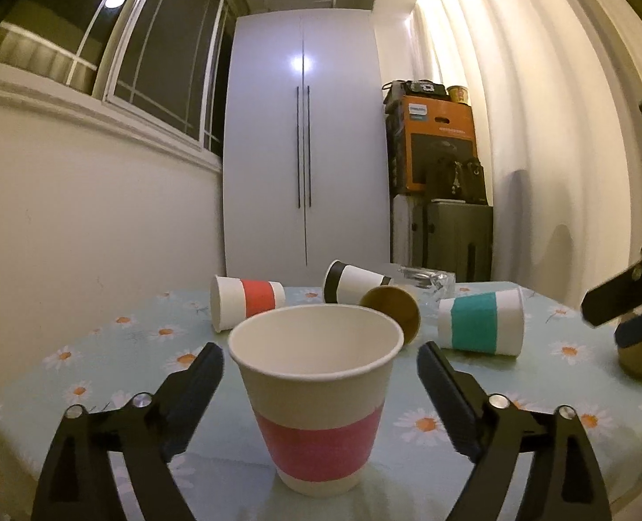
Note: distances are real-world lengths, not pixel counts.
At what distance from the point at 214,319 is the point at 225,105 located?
5.503 ft

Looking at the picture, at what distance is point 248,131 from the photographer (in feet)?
4.919

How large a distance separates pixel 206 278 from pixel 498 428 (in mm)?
1495

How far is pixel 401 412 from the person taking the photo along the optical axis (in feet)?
0.562

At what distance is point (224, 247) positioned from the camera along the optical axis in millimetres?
1622

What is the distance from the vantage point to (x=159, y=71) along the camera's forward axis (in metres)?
0.819

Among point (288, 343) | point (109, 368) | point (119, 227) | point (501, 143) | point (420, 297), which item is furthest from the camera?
point (501, 143)

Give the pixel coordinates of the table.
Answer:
(518, 401)

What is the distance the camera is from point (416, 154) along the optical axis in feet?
4.081

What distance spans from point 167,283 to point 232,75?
1.406 m

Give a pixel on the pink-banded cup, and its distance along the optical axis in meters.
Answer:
[316,396], 0.080 meters

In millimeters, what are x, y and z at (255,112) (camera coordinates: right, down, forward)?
(-406, -929, 1481)

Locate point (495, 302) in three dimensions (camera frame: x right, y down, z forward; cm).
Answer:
(17.0, 3.9, 22.3)

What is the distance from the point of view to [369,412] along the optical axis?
0.093m

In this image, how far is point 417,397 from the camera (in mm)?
188

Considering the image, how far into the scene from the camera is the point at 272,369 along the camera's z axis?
12.5 centimetres

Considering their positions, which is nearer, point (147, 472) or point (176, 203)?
point (147, 472)

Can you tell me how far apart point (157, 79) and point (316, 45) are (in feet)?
3.614

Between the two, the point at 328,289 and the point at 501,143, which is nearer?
the point at 328,289
